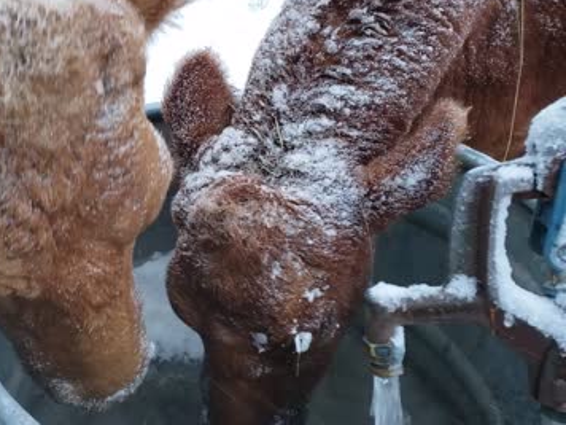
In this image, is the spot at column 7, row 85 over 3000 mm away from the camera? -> nope
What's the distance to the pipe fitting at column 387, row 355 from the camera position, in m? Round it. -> 1.55 m
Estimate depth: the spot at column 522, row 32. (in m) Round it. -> 2.11 m
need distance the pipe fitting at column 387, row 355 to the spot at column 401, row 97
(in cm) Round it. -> 47 cm
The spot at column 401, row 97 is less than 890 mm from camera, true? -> nope
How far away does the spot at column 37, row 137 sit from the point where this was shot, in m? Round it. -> 1.34 m
